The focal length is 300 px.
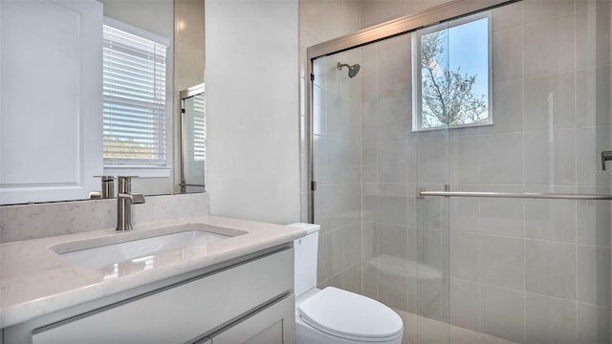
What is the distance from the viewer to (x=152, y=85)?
1157 mm

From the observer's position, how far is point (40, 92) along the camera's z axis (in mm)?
884

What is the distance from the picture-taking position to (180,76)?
1.25 m

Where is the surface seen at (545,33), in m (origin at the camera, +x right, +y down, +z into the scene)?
(1.31, -0.75, 1.66)

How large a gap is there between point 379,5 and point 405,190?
1.47 meters

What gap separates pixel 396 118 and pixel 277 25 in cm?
87

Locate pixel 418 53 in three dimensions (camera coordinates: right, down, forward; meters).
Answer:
(0.62, -0.66, 1.69)

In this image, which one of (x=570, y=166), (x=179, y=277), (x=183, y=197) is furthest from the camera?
(x=570, y=166)

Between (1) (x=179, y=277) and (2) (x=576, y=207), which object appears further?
(2) (x=576, y=207)

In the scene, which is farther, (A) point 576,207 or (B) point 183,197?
(A) point 576,207

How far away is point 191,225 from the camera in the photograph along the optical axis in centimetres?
112

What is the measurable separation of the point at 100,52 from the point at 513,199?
6.92ft

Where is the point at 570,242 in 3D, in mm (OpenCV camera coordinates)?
(1404, 373, 1611)

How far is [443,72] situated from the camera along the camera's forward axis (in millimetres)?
1698

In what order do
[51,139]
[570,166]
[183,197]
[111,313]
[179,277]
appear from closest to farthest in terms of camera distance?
1. [111,313]
2. [179,277]
3. [51,139]
4. [183,197]
5. [570,166]

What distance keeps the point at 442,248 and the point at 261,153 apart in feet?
3.80

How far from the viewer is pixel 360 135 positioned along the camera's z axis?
6.33 feet

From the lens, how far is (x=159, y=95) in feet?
3.86

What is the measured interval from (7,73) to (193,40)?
0.65 metres

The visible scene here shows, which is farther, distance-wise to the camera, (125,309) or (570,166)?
(570,166)

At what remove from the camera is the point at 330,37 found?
212 cm

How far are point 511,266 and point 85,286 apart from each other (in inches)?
81.1

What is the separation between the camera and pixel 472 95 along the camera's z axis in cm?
179
